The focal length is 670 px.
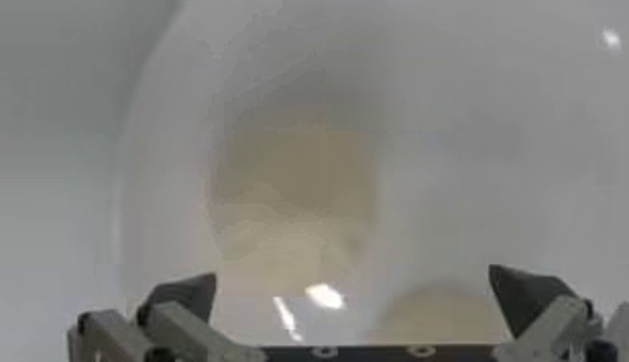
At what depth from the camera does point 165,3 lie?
0.302 m

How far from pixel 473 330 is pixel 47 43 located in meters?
0.250

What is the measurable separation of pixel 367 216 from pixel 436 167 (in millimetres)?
42

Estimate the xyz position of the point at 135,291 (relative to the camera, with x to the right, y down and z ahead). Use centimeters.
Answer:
(-8.1, 5.0, 30.9)

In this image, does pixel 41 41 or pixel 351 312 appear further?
pixel 351 312

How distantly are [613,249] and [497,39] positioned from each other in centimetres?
13.0

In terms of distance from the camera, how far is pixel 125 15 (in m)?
0.300

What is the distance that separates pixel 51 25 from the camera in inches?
11.62

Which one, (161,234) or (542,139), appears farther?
(542,139)

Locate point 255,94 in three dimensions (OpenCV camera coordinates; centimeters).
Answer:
(-2.7, -4.0, 30.8)

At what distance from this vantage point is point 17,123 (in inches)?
11.77

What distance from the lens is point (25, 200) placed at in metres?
0.305

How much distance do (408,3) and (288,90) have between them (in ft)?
0.233

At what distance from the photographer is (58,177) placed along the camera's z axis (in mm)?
306

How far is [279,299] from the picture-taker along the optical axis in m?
0.330

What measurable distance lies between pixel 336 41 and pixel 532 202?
0.132 metres

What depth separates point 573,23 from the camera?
32.9 cm

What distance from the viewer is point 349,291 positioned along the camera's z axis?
33.6 cm

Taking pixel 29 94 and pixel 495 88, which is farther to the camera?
pixel 495 88

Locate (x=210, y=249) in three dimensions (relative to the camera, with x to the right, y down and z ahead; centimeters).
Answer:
(-4.8, 3.1, 31.8)

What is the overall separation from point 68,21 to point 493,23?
0.200 m
